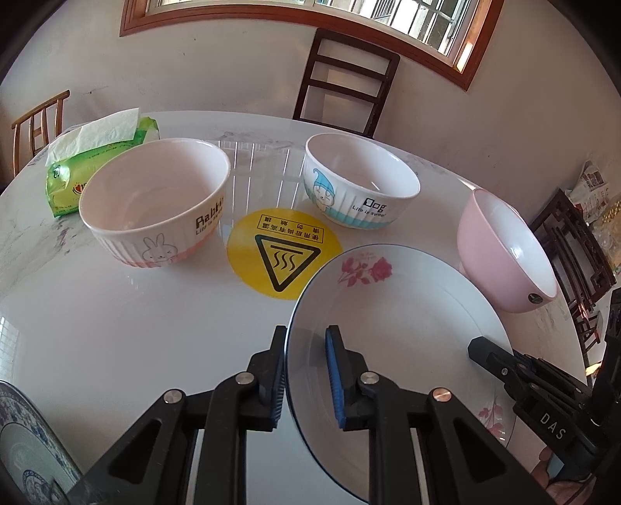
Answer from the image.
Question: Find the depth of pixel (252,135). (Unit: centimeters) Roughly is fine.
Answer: 31

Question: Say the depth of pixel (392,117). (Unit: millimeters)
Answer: 838

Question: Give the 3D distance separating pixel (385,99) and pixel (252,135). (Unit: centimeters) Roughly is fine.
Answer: 76

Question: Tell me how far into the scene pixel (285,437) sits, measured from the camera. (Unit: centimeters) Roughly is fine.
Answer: 11

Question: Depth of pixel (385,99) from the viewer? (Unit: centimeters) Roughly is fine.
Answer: 74

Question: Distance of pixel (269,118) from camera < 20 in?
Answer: yes

